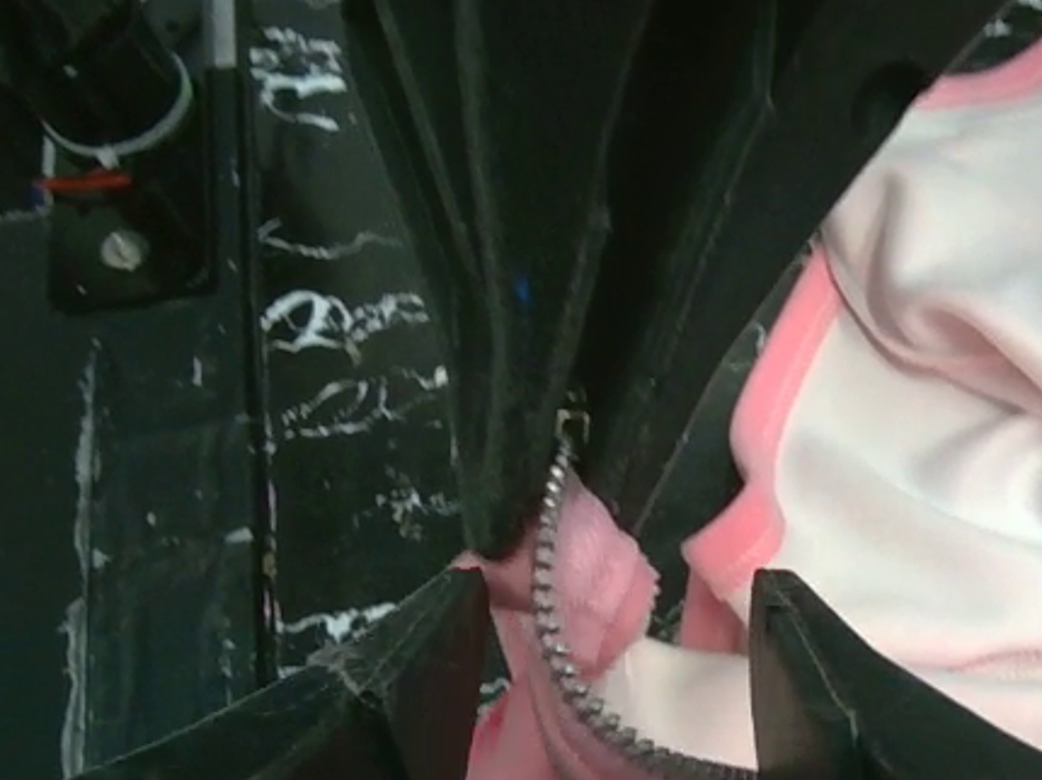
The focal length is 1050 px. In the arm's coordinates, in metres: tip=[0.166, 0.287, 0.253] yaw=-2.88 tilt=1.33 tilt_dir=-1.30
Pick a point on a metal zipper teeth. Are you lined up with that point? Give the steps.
Metal zipper teeth: pixel (568, 679)
Where the gripper would land if it went straight down: (610, 590)
Gap right in the image ≈ -0.005 m
Gap up in the image ≈ -0.014 m
Image right, in the arm's axes = (cos(yaw), sin(yaw)) = (cos(-2.88), sin(-2.88)) = (-0.966, -0.259)
Image up, in the arm's axes = (-sin(yaw), cos(yaw)) = (0.259, -0.966)
Move = gap right × image right + gap up × image up = -0.005 × (-0.966, -0.259) + (-0.014) × (0.259, -0.966) = (0.001, 0.015) m
New position = tip + move = (0.166, 0.287) + (0.001, 0.015) = (0.167, 0.302) m
Length of the move = √(0.001² + 0.015²) = 0.015 m
Lined up (within 0.02 m)? 0.015 < 0.02, so yes
